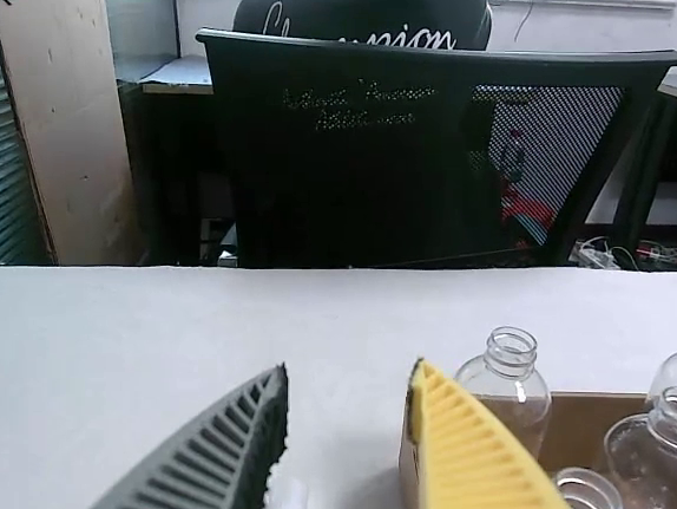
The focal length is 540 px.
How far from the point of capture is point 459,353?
375 mm

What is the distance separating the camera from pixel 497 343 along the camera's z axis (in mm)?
221

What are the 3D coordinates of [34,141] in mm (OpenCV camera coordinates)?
(-494, -184, 859)

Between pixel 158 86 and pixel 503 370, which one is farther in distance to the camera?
pixel 158 86

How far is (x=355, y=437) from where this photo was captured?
0.307 meters

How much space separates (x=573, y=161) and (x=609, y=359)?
0.896ft

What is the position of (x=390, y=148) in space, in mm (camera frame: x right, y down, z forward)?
(56, -114, 576)

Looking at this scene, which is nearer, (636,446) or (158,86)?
(636,446)

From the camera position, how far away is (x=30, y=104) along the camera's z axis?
84.3 centimetres

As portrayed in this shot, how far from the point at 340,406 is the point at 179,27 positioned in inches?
64.98

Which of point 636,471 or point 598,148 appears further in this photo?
point 598,148

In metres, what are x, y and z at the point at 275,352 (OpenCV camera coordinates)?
(-0.043, 0.067, 0.365)

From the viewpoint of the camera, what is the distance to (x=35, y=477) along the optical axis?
0.272 m

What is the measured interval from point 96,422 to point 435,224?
429mm

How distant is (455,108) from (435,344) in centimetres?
27.4

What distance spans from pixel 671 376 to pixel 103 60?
46.04 inches

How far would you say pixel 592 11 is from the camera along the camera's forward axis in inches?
61.60

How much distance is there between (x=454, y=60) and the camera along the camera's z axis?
0.522 m

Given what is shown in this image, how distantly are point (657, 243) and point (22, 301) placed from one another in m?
1.699

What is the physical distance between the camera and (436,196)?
23.87 inches

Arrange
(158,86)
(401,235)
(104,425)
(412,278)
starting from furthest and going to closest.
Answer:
(158,86) → (401,235) → (412,278) → (104,425)

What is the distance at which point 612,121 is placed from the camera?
55.1cm

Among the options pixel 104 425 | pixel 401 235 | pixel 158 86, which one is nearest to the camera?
pixel 104 425
